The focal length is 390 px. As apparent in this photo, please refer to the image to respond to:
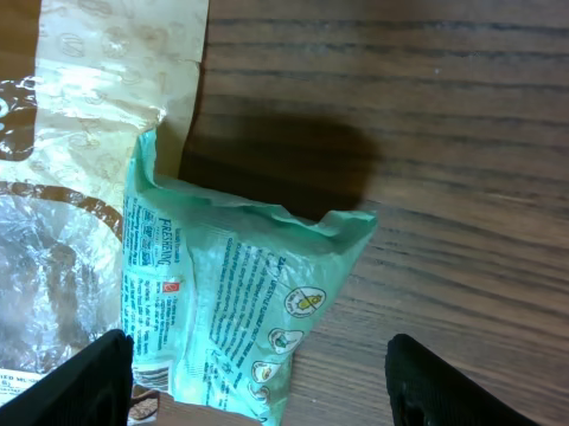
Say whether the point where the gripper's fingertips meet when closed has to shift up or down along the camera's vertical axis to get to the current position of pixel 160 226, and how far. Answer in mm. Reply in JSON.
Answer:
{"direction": "up", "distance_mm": 31}

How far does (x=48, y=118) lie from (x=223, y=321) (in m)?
0.080

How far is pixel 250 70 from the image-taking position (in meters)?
0.116

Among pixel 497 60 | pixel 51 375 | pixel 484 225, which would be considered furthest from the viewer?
pixel 484 225

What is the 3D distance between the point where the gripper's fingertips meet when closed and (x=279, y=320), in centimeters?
1.6

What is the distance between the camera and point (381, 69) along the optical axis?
0.109 meters

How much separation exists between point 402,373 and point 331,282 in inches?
1.10

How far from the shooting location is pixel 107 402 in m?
0.077

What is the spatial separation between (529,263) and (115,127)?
0.138m

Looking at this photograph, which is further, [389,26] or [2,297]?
[2,297]

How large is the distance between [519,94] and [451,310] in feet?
0.253

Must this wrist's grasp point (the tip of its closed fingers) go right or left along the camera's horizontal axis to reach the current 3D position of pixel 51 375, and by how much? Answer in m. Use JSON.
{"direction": "left", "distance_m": 0.037}

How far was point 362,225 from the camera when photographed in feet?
0.355

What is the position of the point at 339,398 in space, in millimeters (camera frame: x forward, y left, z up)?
(177, -25, -85)

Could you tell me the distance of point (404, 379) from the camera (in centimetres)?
8.8

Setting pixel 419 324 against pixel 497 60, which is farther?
pixel 419 324

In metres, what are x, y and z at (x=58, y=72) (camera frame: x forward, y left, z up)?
(0.107, 0.065, 0.040)

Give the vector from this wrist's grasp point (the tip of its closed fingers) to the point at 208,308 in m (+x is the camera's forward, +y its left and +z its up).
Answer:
(0.018, 0.018, 0.006)

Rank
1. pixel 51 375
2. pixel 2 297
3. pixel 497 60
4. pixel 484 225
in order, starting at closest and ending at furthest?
pixel 51 375 → pixel 497 60 → pixel 484 225 → pixel 2 297

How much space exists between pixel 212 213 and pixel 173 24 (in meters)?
0.059

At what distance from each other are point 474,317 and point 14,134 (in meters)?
0.164

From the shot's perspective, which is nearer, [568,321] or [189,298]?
[189,298]

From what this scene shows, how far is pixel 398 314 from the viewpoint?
0.148 m

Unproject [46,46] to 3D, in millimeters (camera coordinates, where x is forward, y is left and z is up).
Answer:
(105, 67, 47)

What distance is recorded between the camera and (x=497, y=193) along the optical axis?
11.8cm

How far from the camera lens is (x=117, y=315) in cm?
16.0

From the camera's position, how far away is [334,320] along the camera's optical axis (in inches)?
6.13
